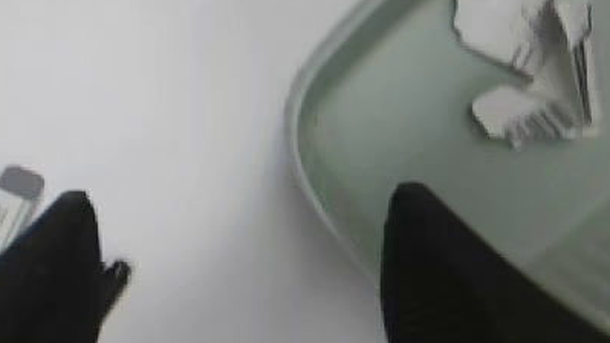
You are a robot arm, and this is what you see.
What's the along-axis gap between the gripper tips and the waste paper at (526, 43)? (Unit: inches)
7.1 inches

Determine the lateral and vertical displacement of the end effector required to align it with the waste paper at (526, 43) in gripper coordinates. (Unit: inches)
4.5 inches to the right; 1.4 inches down

